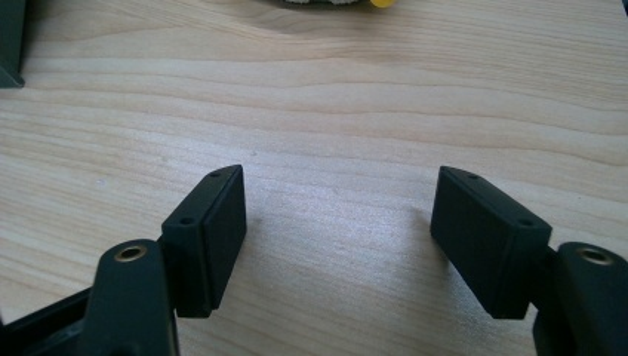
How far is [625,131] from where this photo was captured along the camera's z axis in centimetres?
13.2

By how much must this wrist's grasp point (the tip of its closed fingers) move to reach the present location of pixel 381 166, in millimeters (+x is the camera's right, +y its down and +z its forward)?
(17, -11, 10)

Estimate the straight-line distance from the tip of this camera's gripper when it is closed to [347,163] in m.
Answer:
0.02

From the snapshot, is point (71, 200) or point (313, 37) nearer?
point (71, 200)

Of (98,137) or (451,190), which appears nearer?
(451,190)

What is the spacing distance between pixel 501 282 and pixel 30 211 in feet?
0.48

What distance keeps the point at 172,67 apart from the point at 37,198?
0.240 feet

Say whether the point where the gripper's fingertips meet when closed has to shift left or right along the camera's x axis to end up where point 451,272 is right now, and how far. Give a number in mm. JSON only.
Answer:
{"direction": "right", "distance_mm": 36}

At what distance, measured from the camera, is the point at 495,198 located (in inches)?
2.91

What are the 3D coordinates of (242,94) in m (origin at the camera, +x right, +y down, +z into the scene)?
(-0.030, -0.036, 0.137)

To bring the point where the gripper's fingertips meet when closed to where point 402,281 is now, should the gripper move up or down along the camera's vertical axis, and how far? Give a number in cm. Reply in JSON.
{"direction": "down", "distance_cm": 2.6}

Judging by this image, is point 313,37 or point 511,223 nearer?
point 511,223

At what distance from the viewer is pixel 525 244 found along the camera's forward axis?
0.210 ft

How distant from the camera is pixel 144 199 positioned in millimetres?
115

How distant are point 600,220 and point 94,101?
0.20 meters

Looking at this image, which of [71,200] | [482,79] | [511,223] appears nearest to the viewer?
[511,223]

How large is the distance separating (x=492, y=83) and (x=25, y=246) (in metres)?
0.19

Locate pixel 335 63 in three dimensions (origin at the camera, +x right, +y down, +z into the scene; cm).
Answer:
(1.0, -5.2, 14.6)

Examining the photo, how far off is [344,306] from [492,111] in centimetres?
10.1

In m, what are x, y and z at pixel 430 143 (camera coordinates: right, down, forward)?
(0.046, -0.014, 0.127)

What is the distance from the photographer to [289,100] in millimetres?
136

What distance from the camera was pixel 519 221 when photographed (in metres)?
0.07

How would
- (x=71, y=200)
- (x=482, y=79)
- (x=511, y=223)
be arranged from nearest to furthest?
(x=511, y=223) → (x=71, y=200) → (x=482, y=79)

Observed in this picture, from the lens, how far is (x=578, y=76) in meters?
0.14

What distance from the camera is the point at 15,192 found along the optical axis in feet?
0.38

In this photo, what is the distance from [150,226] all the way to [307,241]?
0.178ft

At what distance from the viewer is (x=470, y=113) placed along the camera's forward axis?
0.442 feet
